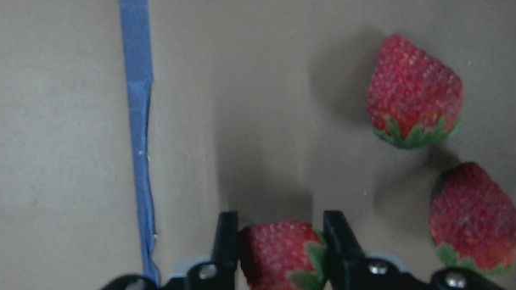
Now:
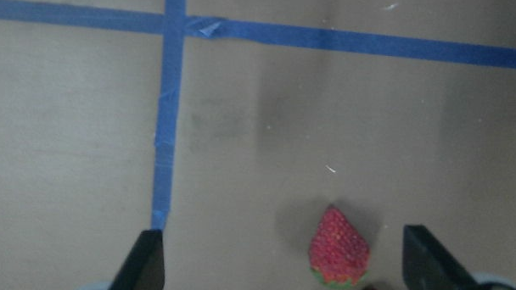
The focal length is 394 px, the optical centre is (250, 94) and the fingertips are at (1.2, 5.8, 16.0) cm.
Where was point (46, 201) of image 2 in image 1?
out of view
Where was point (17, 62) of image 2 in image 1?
out of view
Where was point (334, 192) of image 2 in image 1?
[390, 19]
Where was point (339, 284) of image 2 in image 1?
[427, 132]
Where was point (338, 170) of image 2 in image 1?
out of view
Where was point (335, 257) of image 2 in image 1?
[412, 88]
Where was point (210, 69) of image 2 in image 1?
out of view
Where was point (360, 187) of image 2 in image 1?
[425, 6]
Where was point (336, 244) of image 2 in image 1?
[411, 71]
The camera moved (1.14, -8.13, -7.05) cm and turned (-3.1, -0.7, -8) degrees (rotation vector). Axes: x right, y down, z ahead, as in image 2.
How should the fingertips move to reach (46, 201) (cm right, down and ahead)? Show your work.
In image 1: out of view, so can't triangulate
Depth ≈ 21.0 cm
Right of the camera = (x - centre x) × depth / focal length = (46 - 250) × 21.0 / 394 = -10.9 cm
Down from the camera = (y - centre y) × depth / focal length = (201 - 94) × 21.0 / 394 = 5.7 cm
From the fingertips = (right, down, depth) - fingertips = (-10.9, 5.7, 21.0) - (1.2, 5.8, 16.0) = (-12.1, -0.1, 5.0) cm
Would the fingertips close on that exact spot? no
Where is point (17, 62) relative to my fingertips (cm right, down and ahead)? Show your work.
In image 1: out of view, so can't triangulate
Depth ≈ 19.2 cm
Right of the camera = (x - centre x) × depth / focal length = (17 - 250) × 19.2 / 394 = -11.4 cm
Down from the camera = (y - centre y) × depth / focal length = (62 - 94) × 19.2 / 394 = -1.6 cm
From the fingertips = (right, down, depth) - fingertips = (-11.4, -1.6, 19.2) - (1.2, 5.8, 16.0) = (-12.6, -7.4, 3.2) cm
Would the fingertips close on that exact spot? no
